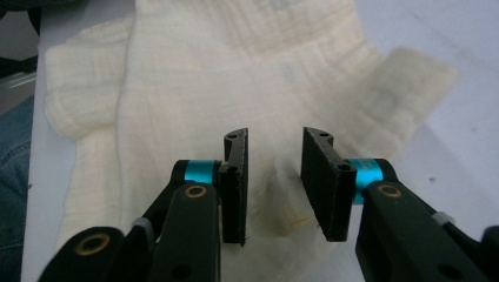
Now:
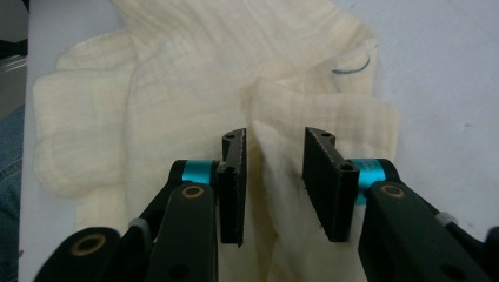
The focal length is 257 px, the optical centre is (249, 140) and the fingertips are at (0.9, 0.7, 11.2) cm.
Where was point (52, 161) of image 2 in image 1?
[59, 104]
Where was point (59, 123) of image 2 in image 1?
[65, 79]
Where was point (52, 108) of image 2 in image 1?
[60, 68]
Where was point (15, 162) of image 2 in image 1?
[22, 143]
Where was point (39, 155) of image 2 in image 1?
[48, 101]
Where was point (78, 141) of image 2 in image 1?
[80, 90]
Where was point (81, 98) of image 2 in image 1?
[83, 62]
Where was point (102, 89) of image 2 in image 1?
[101, 57]
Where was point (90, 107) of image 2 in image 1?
[90, 68]
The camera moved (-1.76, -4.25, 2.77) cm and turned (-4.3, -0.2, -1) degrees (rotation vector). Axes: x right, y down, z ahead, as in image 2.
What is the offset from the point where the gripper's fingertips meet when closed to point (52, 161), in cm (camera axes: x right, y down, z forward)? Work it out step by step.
Match in image 1: (59, 104)
Lens distortion: small
Corrected for the turn = (59, 104) rotated by (4.3, 0.2, 1) degrees = (59, 81)
Shift in y = 81 - 161 = -80 px
Pixels from centre = 81 - 140 = -59 px
Depth = (focal length × move down - pixels from centre × move ahead) / shift = (257 × (-4.25) - (-59) × 2.77) / (-80) = (-1092.25 - (-163.43)) / (-80) = -928.82 / (-80) = 11.6 cm
Right of the camera = (x - centre x) × depth / focal length = (52 - 249) × 11.6 / 257 = -8.9 cm
Down from the camera = (y - centre y) × depth / focal length = (161 - 140) × 11.6 / 257 = 0.9 cm
Offset = (right, down, depth) - fingertips = (-8.9, 0.9, 11.6) - (0.9, 0.7, 11.2) = (-9.8, 0.2, 0.4) cm
Would the fingertips close on that exact spot? no
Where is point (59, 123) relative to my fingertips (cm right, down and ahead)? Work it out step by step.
Match in image 1: (65, 79)
Lens distortion: small
Corrected for the turn = (65, 79) rotated by (4.3, 0.2, 1) degrees = (64, 55)
Shift in y = 55 - 123 = -68 px
Pixels from centre = 55 - 140 = -85 px
Depth = (focal length × move down - pixels from centre × move ahead) / shift = (257 × (-4.25) - (-85) × 2.77) / (-68) = (-1092.25 - (-235.45)) / (-68) = -856.8 / (-68) = 12.6 cm
Right of the camera = (x - centre x) × depth / focal length = (59 - 249) × 12.6 / 257 = -9.3 cm
Down from the camera = (y - centre y) × depth / focal length = (123 - 140) × 12.6 / 257 = -0.8 cm
Offset = (right, down, depth) - fingertips = (-9.3, -0.8, 12.6) - (0.9, 0.7, 11.2) = (-10.2, -1.5, 1.4) cm
Would the fingertips close on that exact spot? no
